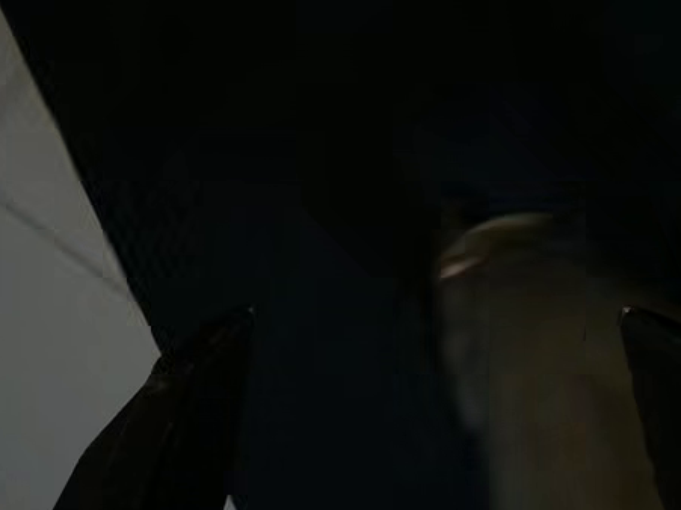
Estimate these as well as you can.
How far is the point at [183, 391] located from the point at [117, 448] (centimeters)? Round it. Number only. 1
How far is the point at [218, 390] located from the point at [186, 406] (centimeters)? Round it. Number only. 1
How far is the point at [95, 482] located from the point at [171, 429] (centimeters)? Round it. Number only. 1
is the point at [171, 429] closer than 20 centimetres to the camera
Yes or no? Yes.
